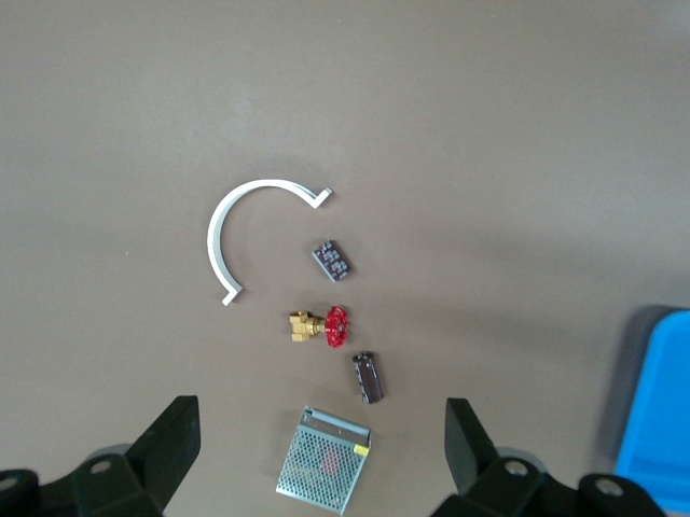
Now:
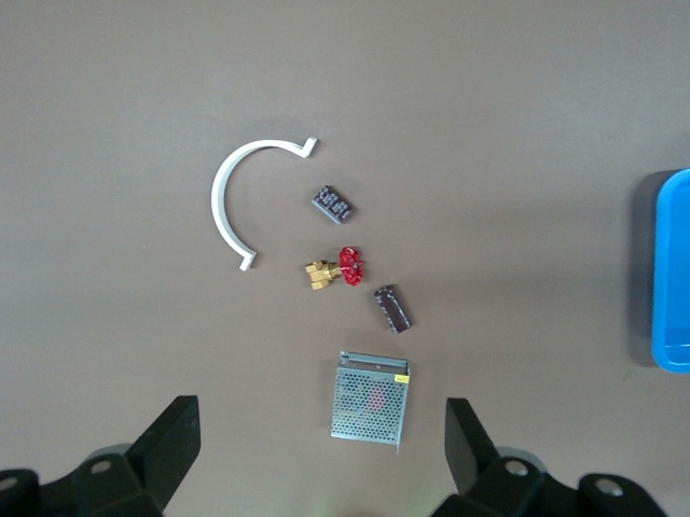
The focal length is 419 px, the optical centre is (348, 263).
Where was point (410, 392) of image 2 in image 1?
[366, 462]
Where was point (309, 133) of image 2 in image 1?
[326, 183]
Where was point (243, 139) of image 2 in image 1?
[256, 172]
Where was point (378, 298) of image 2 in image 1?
[356, 365]
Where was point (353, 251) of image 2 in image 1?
[341, 312]
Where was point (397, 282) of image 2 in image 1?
[378, 350]
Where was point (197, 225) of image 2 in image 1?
[188, 246]
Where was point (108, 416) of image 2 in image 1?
[45, 417]
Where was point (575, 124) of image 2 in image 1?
[590, 239]
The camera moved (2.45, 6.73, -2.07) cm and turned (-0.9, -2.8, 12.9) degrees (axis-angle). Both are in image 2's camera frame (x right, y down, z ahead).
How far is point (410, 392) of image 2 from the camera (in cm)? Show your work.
In image 1: (366, 462)
Lens distortion: small
Without the rotation = (366, 462) rotated by (0.9, 2.8, -12.9) degrees = (429, 444)
Disparity in y = 444 - 392 = 52 px
Pixels from centre = 444 - 263 = 181 px
Depth = (focal length × move down - pixels from centre × move ahead) / disparity = (419 × 6.73 - 181 × (-2.07)) / 52 = (2819.87 - (-374.67)) / 52 = 3194.54 / 52 = 61.4 cm
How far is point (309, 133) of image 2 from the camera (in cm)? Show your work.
In image 1: (326, 183)
Lens distortion: small
Without the rotation = (326, 183) rotated by (0.9, 2.8, -12.9) degrees = (328, 181)
Disparity in y = 181 - 133 = 48 px
Pixels from centre = 181 - 263 = -82 px
Depth = (focal length × move down - pixels from centre × move ahead) / disparity = (419 × 6.73 - (-82) × (-2.07)) / 48 = (2819.87 - 169.74) / 48 = 2650.13 / 48 = 55.2 cm
